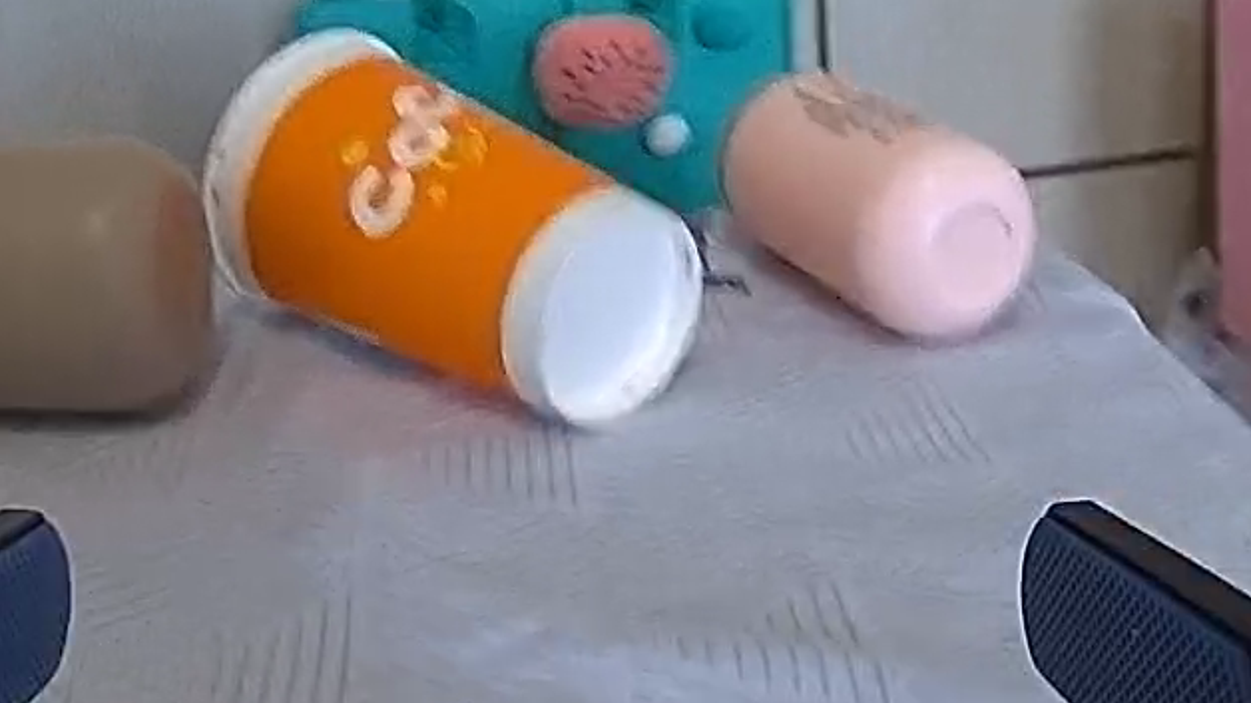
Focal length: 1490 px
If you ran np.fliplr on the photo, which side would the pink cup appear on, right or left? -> left
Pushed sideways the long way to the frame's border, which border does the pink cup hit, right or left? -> left
